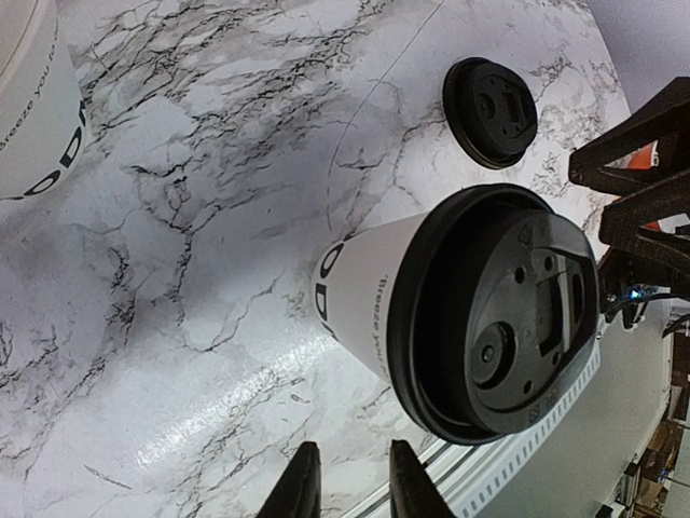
Would a rightward sideways sweep of the gripper, in the camera's view, be the direction that could clip the lid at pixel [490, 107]? Answer: Yes
If the lid and the cup were slid sideways until both sat on one line of sight from the camera, which would block the view of the other, the cup or the lid? Answer: The cup
After a left-right mirror of this image, would the lid sit in the left or right half? Answer: Left
In a camera frame with z pointing forward, is the z-offset from the cup to the lid positive or negative? Answer: Positive
